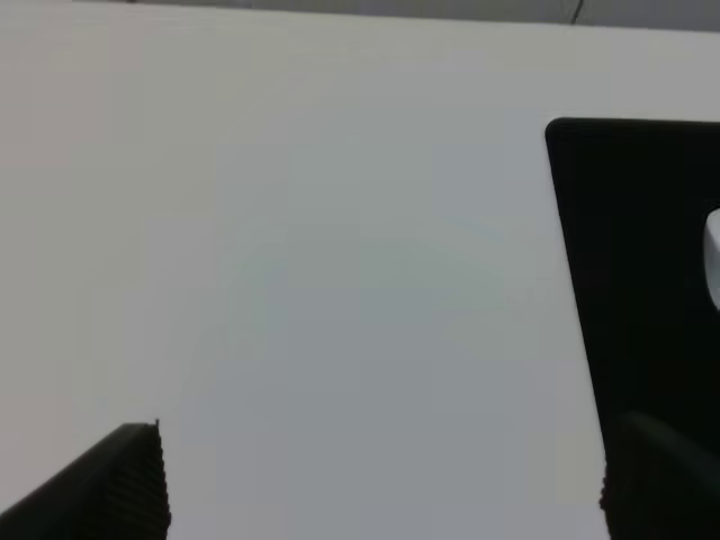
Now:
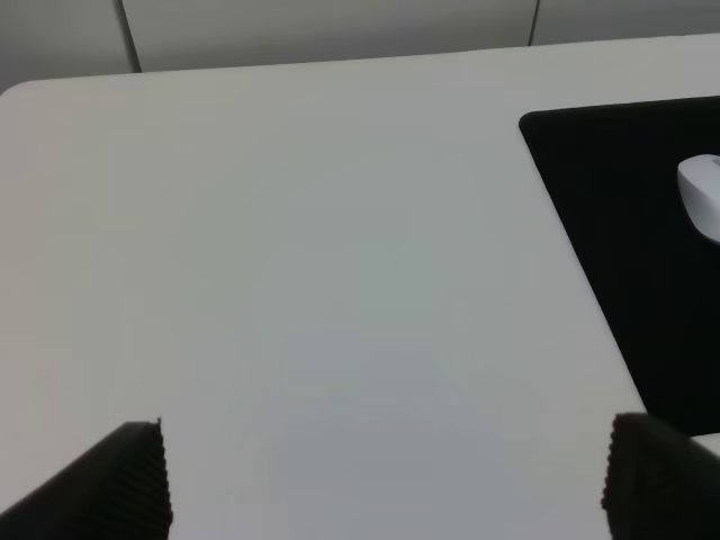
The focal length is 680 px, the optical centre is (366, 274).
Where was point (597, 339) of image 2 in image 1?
[573, 421]
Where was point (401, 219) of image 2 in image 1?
[391, 242]
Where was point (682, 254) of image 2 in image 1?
[686, 326]
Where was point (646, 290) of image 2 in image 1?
[637, 366]
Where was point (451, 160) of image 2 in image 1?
[461, 170]
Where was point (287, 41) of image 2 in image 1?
out of view
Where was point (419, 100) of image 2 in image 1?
[439, 84]
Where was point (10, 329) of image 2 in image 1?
out of view
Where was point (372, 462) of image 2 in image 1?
out of view
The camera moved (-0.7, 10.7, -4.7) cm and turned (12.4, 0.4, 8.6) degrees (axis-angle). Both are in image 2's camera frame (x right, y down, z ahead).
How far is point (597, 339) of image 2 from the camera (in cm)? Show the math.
Match in image 1: (573, 421)
Lens distortion: small
Without the rotation = (573, 421) rotated by (-12.4, -0.4, -8.6) degrees = (614, 548)
Disparity in y = 548 − 339 = 209 px
Pixels from centre = 548 − 274 = 274 px
Depth = (focal length × move down − pixels from centre × move ahead) ÷ disparity = (680 × 10.7 − 274 × (-4.7)) ÷ 209 = (7276 − (-1287.8)) ÷ 209 = 8563.8 ÷ 209 = 41.0 cm
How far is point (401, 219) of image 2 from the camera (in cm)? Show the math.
Match in image 1: (391, 242)
Lens distortion: small
Without the rotation = (391, 242) rotated by (-12.4, -0.4, -8.6) degrees = (393, 387)
Disparity in y = 387 − 219 = 168 px
Pixels from centre = 387 − 274 = 113 px
Depth = (focal length × move down − pixels from centre × move ahead) ÷ disparity = (680 × 10.7 − 113 × (-4.7)) ÷ 168 = (7276 − (-531.1)) ÷ 168 = 7807.1 ÷ 168 = 46.5 cm
